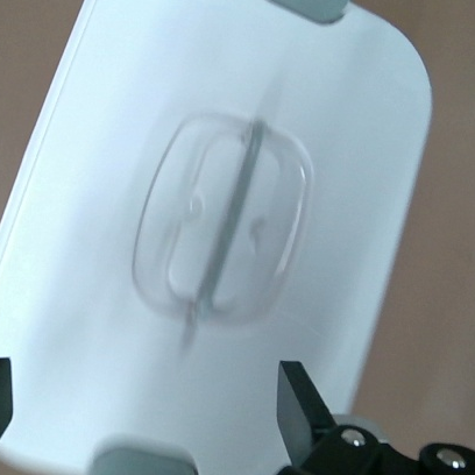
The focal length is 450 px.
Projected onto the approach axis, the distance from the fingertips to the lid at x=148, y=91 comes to 10 cm.
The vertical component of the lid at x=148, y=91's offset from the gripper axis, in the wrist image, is 12 cm up.
